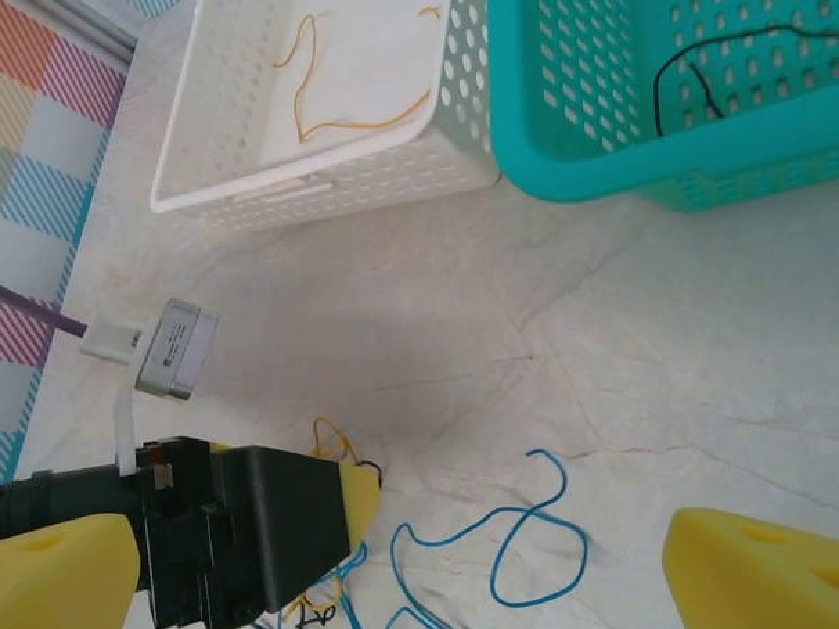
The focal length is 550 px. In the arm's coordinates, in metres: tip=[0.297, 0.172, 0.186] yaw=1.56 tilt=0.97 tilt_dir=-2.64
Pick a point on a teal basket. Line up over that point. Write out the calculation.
Teal basket: at (576, 63)
Going straight down, the gripper lands at: (641, 531)
Error right in the image ≈ 0.019 m, after correcting for the viewing angle (in raw pixels, the point is left of the landing spot)
Error up in the image ≈ 0.179 m
Image right, in the arm's axes = (cos(yaw), sin(yaw)) = (cos(1.56), sin(1.56)) = (0.011, 1.000)
Image up, in the arm's axes = (-sin(yaw), cos(yaw)) = (-1.000, 0.011)
Move = error right × image right + error up × image up = 0.019 × (0.011, 1.000) + 0.179 × (-1.000, 0.011) = (-0.179, 0.021) m
Goal = tip + move = (0.297, 0.172) + (-0.179, 0.021) = (0.118, 0.193) m
Distance to move = √((-0.179)² + 0.021²) = 0.180 m
Already lined up (within 0.02 m)? 0.180 ≥ 0.02, so no
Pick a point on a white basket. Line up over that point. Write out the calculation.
White basket: at (255, 187)
Going straight down, the gripper lands at: (641, 531)
Error right in the image ≈ -0.165 m
Error up in the image ≈ 0.190 m
Image right, in the arm's axes = (cos(yaw), sin(yaw)) = (cos(1.56), sin(1.56)) = (0.011, 1.000)
Image up, in the arm's axes = (-sin(yaw), cos(yaw)) = (-1.000, 0.011)
Move = error right × image right + error up × image up = -0.165 × (0.011, 1.000) + 0.190 × (-1.000, 0.011) = (-0.192, -0.163) m
Goal = tip + move = (0.297, 0.172) + (-0.192, -0.163) = (0.105, 0.009) m
Distance to move = √((-0.192)² + (-0.163)²) = 0.252 m
Already lined up (within 0.02 m)? 0.252 ≥ 0.02, so no
